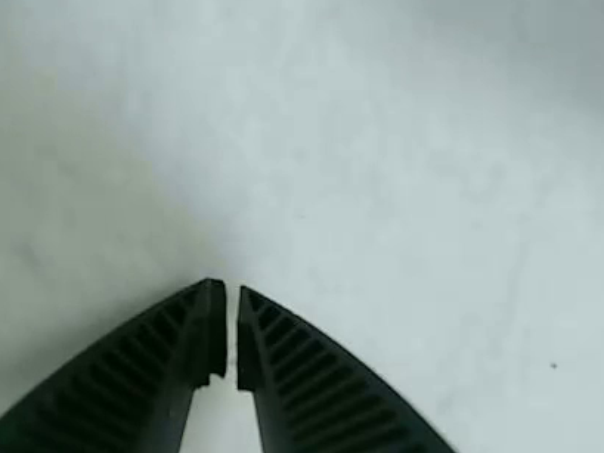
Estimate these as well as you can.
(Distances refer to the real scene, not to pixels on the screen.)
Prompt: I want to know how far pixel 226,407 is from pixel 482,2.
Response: 9.6cm.

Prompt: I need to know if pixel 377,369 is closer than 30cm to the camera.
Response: Yes.

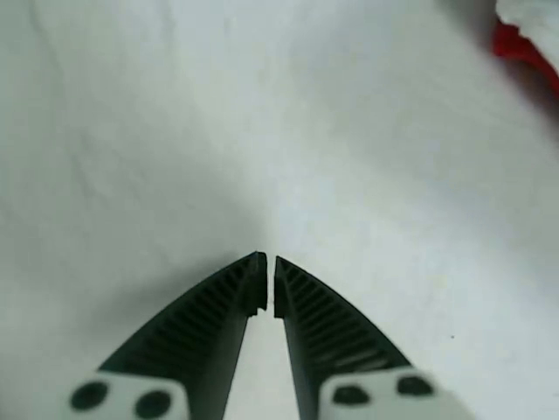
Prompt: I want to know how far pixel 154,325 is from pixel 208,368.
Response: 2.0cm.

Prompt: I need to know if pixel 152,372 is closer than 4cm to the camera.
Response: No.

